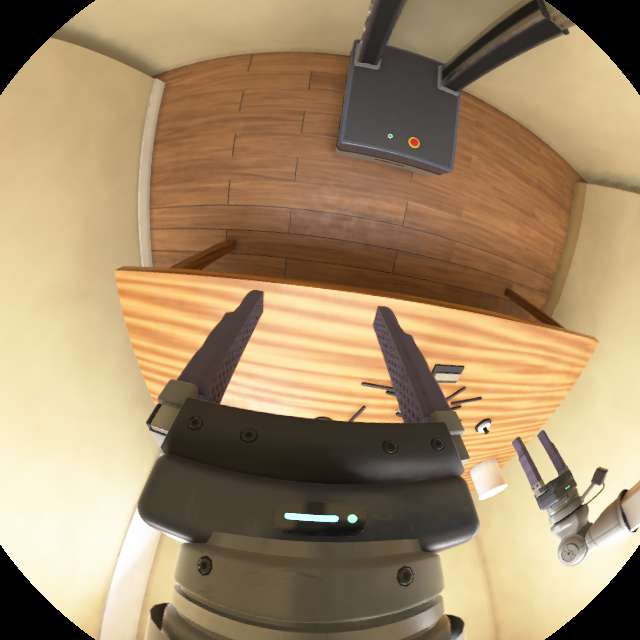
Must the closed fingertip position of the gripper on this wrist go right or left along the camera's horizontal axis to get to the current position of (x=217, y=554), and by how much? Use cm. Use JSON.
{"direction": "left", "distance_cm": 1.6}

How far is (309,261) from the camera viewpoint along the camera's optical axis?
1190 mm

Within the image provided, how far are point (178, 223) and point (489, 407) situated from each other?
170.8 cm

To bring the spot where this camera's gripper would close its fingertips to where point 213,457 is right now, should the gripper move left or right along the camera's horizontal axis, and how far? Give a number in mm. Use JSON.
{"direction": "left", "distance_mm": 25}

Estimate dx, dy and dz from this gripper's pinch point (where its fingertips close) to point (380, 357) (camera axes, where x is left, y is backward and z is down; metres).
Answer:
(-0.147, -0.389, 0.100)

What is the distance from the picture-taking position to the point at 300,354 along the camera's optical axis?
55.6 centimetres

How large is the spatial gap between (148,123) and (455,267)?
193.2 cm

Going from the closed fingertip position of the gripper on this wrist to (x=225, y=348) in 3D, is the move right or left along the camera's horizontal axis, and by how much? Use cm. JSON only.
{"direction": "left", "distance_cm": 4.2}

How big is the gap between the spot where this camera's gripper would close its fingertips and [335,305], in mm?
328

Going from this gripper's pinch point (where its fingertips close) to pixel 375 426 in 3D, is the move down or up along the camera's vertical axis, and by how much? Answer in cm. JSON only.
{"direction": "down", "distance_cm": 3.8}

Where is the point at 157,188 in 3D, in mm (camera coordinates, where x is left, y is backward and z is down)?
(925, -970, -748)

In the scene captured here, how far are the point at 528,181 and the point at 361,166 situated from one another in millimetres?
1102

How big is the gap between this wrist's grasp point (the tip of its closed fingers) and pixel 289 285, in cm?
31.9

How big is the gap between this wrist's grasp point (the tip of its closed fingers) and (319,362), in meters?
0.414

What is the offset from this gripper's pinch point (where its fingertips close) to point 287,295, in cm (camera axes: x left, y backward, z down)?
(6.8, -31.7, -4.3)

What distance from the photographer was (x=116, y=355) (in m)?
0.945

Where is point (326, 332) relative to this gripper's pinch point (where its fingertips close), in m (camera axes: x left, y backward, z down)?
(-0.015, -0.358, 0.036)

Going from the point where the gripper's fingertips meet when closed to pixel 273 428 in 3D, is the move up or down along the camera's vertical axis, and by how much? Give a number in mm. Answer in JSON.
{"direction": "down", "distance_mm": 37}

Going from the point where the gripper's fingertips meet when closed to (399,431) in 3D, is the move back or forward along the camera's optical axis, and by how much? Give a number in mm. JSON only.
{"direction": "back", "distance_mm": 109}

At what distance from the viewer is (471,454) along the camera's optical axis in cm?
84.3
